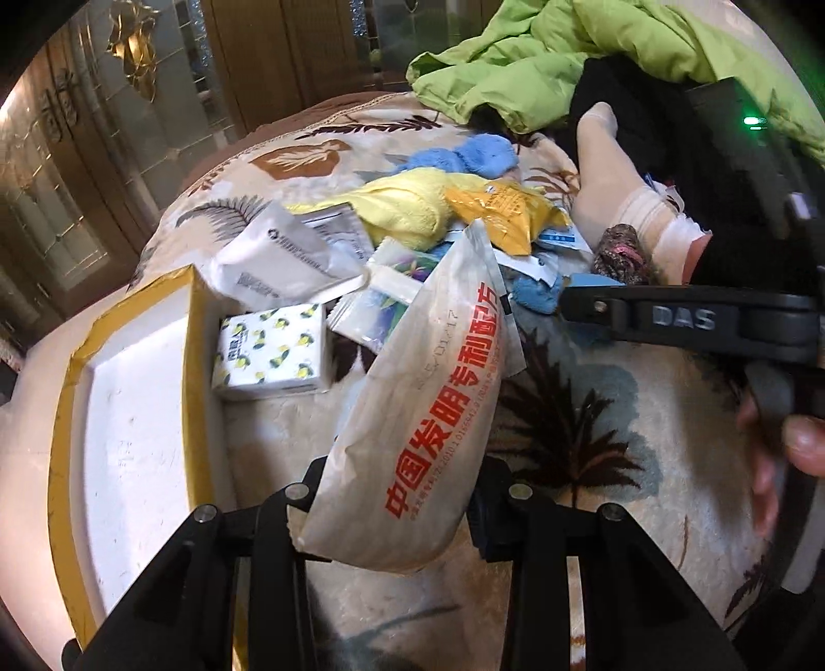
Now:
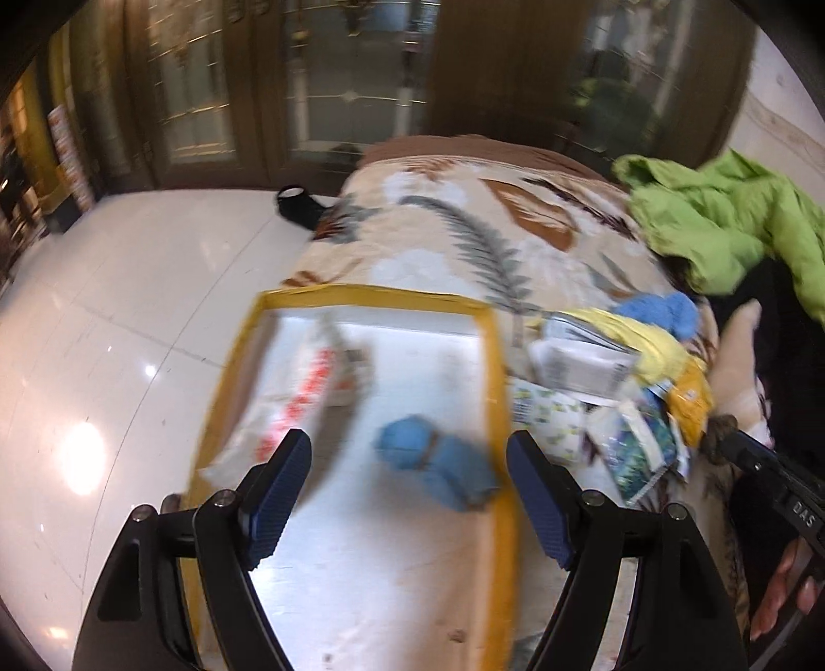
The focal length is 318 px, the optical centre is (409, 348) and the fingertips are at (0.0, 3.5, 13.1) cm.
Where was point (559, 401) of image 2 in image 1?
[283, 315]
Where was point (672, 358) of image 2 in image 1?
[426, 189]
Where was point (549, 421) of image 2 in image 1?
[266, 343]
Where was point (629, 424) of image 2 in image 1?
[390, 294]
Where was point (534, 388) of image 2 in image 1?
[253, 317]
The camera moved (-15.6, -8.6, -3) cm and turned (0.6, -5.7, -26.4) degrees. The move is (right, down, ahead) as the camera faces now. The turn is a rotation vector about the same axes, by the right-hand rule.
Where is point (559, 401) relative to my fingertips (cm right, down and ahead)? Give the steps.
Match in image 1: (283, 315)
Lens distortion: too large to triangulate
Estimated depth: about 21.9 cm
Right of the camera: about 11.4 cm
Down from the camera: about 3.9 cm
Offset = (right, down, depth) - fingertips = (11.4, 3.9, 21.9) - (0.0, 3.5, 13.1) = (11.4, 0.4, 8.8) cm
Between the fingers? no
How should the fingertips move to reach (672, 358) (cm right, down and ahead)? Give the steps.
Match in image 1: (426, 189)
Lens distortion: too large to triangulate
Estimated depth: about 21.1 cm
Right of the camera: about 23.4 cm
Down from the camera: about 0.8 cm
Offset = (right, down, depth) - fingertips = (23.4, 0.8, 21.1) - (0.0, 3.5, 13.1) = (23.4, -2.7, 8.0) cm
Between the fingers? no
